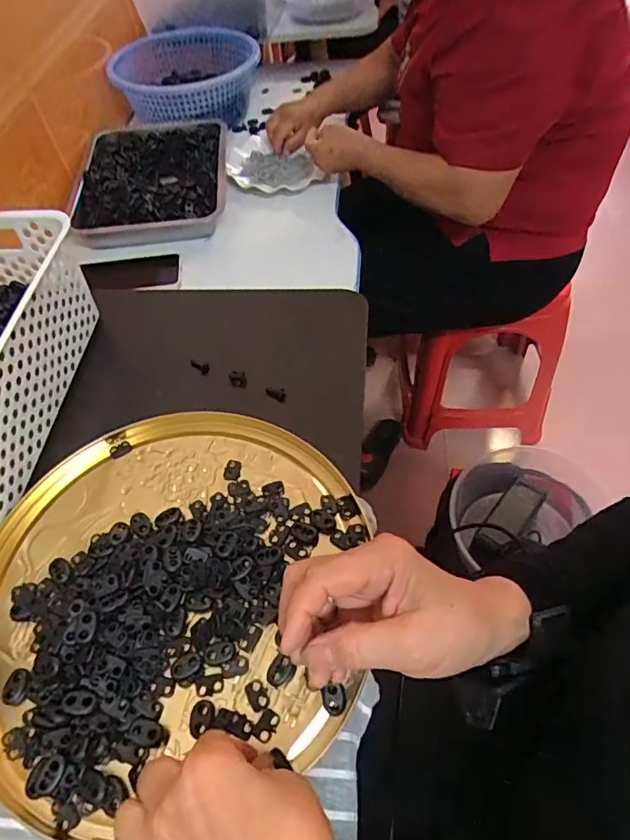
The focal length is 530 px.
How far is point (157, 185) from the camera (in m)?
0.851
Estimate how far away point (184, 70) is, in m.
0.967
